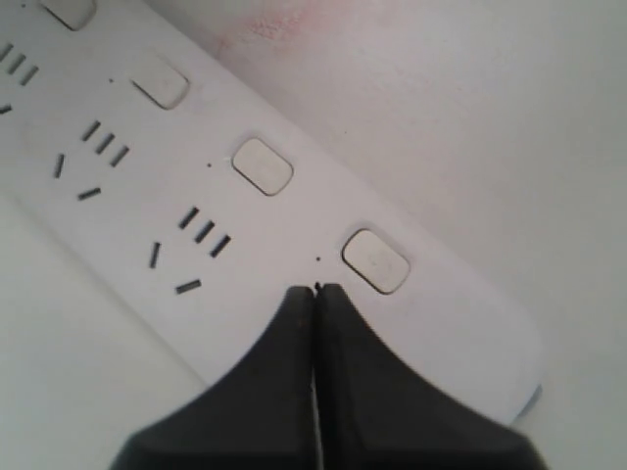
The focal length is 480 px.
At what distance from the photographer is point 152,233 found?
0.146 m

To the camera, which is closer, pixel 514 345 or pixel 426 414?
pixel 426 414

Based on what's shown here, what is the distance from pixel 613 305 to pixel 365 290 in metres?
0.075

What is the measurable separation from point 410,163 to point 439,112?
0.063 feet

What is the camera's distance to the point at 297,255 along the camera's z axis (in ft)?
0.462

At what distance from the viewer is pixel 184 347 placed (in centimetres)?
14.1

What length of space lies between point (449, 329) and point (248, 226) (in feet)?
0.213

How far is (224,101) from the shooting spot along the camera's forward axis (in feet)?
0.497

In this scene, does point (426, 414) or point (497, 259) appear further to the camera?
point (497, 259)

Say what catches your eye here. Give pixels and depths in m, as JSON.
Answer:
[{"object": "power strip", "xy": [265, 225], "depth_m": 0.143}]

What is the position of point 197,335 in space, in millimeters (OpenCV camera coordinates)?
(-33, 36, 141)

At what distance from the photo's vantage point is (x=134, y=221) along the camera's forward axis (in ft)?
0.484

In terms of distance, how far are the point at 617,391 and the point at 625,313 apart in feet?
0.074

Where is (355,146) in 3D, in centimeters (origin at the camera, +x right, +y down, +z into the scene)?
(1.4, -2.2, 16.1)

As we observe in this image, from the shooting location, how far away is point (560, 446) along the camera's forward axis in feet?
0.465

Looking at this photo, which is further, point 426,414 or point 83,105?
point 83,105

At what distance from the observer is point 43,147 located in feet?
0.501

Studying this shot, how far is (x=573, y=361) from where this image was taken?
0.144 m
